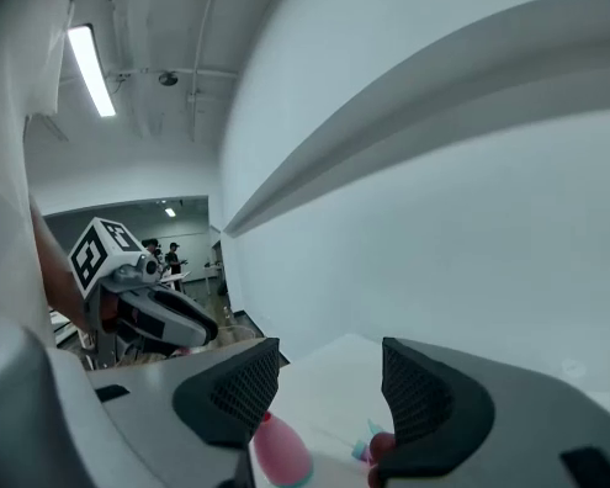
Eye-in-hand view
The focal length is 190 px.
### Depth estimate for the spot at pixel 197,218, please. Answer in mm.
5256

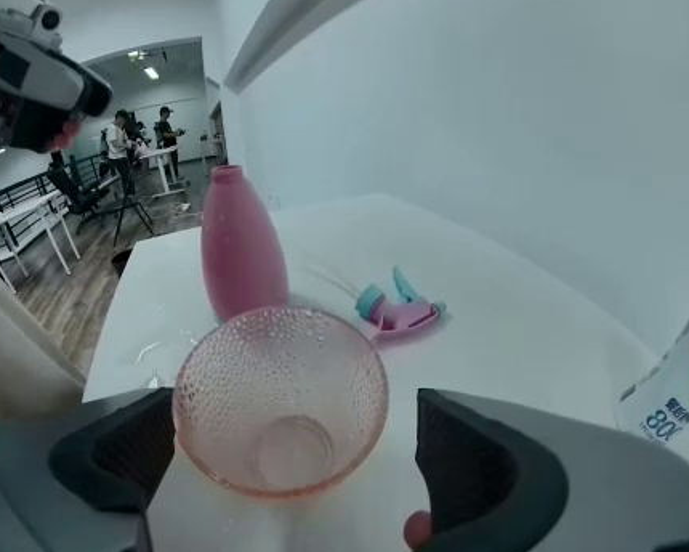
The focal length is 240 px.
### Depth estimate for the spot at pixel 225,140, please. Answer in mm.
2685

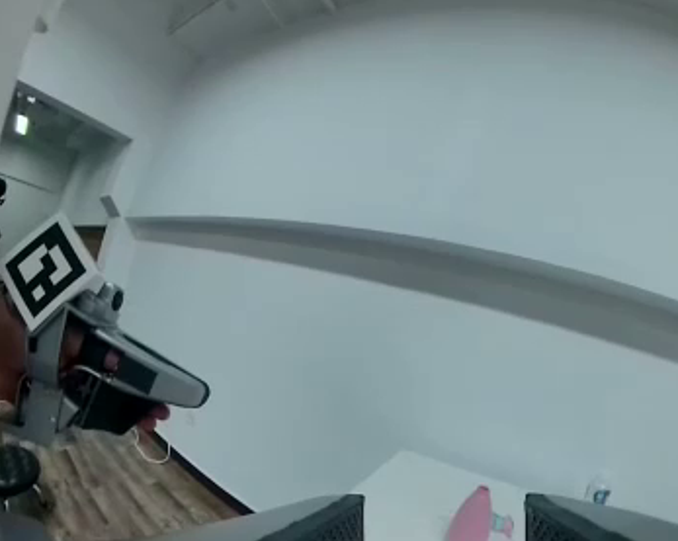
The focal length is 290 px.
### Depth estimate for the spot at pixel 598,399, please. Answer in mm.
629

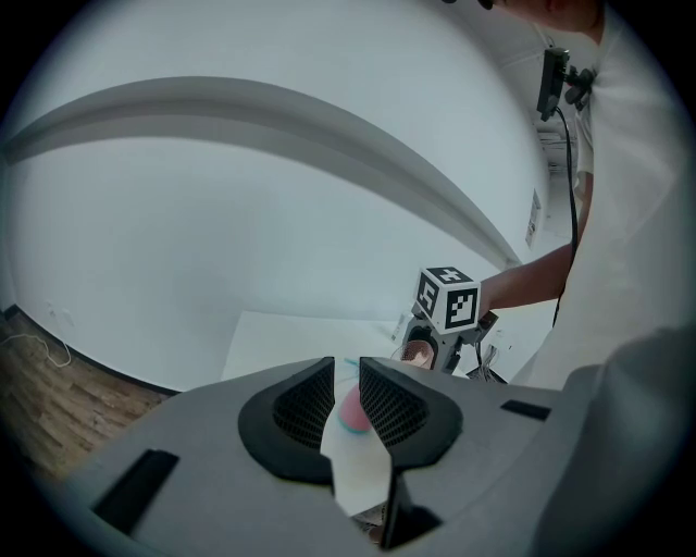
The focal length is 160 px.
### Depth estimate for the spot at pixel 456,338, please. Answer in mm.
210

